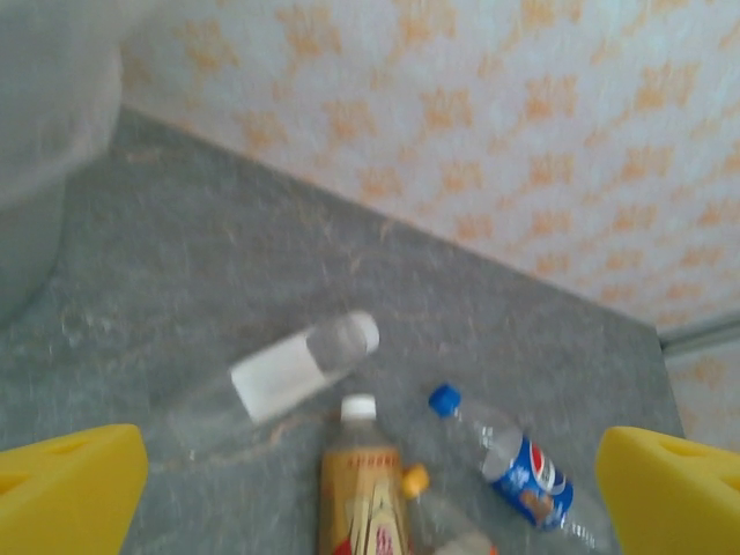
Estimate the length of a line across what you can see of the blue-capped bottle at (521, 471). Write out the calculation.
Real size ≈ 6.0 cm
Edge pixels: (500, 494), (541, 452)
Size in the image = sqrt((541 - 500)^2 + (494 - 452)^2) = 59 px
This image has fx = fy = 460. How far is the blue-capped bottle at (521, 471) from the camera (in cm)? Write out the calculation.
Depth = focal length * real size / size in the image = 460 * 6.0 / 59 = 46.8 cm
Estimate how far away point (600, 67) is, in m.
0.385
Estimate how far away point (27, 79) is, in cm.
14.0
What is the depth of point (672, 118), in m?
0.422
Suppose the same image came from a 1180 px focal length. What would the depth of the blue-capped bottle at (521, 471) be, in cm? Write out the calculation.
Depth = focal length * real size / size in the image = 1180 * 6.0 / 59 = 120.0 cm
